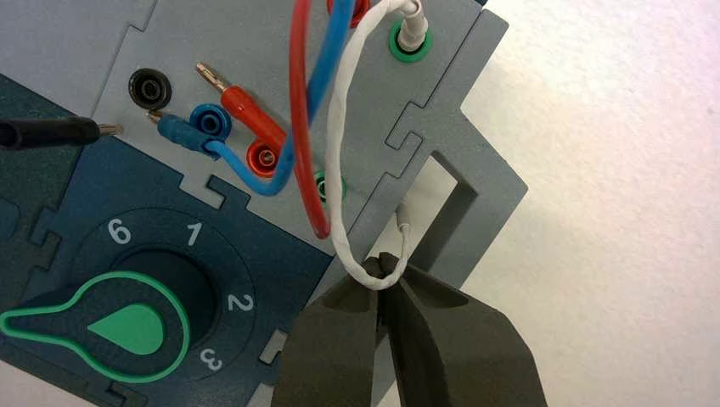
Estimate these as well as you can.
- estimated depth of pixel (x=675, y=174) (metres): 0.206
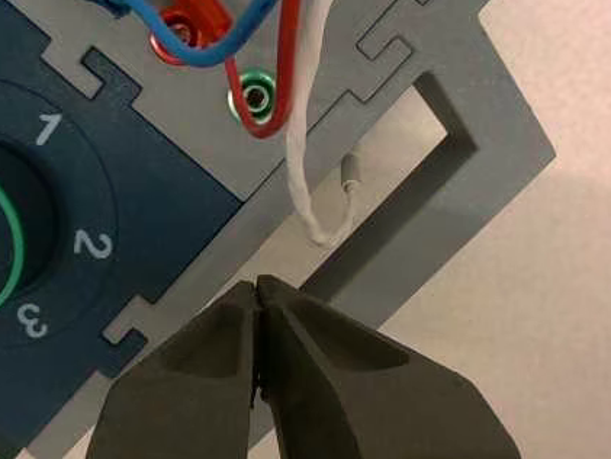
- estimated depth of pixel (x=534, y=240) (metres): 0.251
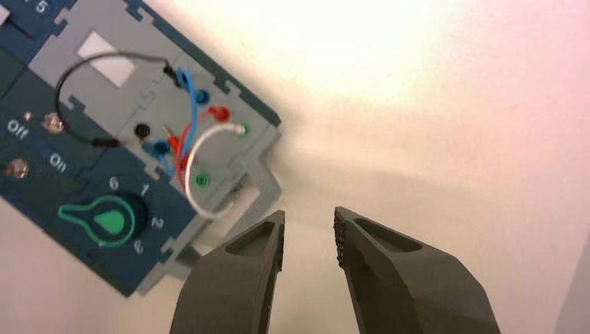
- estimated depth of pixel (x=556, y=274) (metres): 0.353
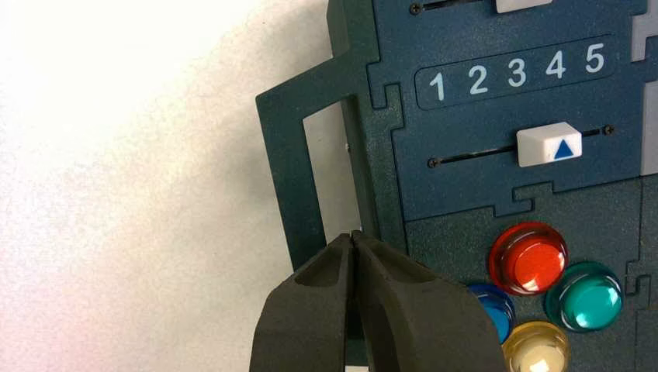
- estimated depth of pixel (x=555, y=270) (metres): 0.136
